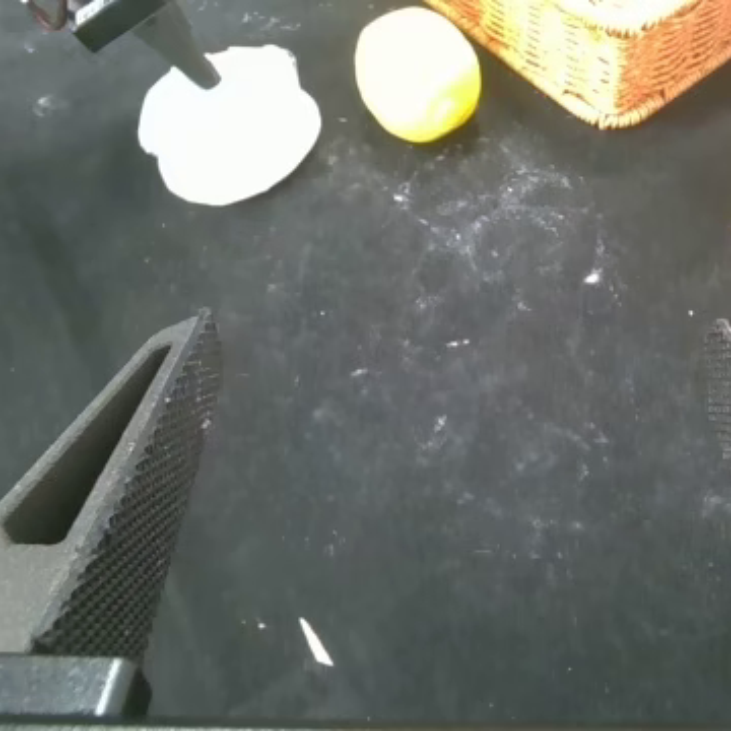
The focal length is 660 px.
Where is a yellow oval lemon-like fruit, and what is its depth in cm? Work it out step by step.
Position in the image: (417, 59)
Opposite edges: (363, 100), (470, 46)
Span in the image = √((470 − 363)² + (100 − 46)²) = 120 px
Actual span ≈ 6.5 cm
Depth = focal length × actual span ÷ span in the image = 660 × 6.5 ÷ 120 = 35.8 cm
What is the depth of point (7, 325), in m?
0.377
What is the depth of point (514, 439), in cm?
29.8
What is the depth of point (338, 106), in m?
0.415
